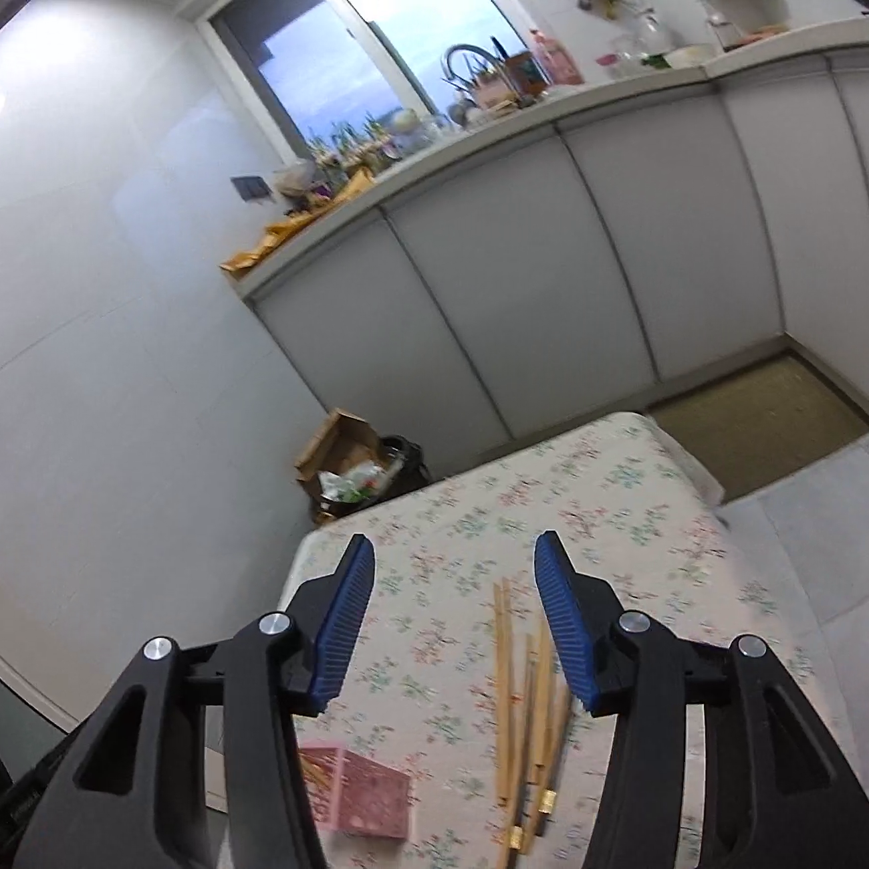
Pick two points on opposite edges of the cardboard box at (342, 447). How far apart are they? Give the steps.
Actual span ≈ 19.0 cm
Endpoints: (297, 471), (374, 431)
Span in the image = √((374 − 297)² + (471 − 431)²) = 87 px
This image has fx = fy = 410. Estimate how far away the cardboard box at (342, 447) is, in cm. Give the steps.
Depth = focal length × actual span ÷ span in the image = 410 × 19.0 ÷ 87 = 89.5 cm
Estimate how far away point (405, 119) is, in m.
1.085
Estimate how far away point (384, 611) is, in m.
0.475
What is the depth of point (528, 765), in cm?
25.6
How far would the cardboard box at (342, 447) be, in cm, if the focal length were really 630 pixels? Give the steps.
Depth = focal length × actual span ÷ span in the image = 630 × 19.0 ÷ 87 = 137.6 cm
